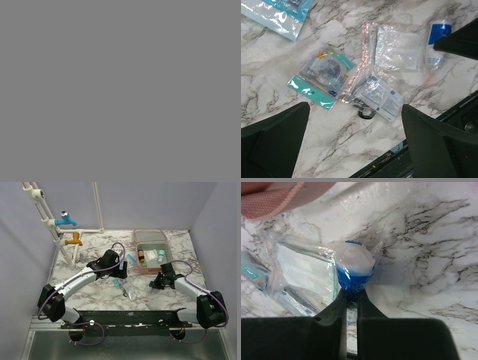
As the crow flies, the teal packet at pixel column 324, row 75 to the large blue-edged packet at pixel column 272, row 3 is 115 mm.
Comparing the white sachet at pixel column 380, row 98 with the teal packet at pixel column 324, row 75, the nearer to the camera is the teal packet.
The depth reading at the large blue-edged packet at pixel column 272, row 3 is 207 mm.
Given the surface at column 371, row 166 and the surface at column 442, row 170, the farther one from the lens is the surface at column 371, row 166.
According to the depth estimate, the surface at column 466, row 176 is 61 mm from the camera.
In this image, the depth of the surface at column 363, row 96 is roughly 279 mm.
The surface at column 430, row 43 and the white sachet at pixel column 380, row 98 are 142 mm apart.
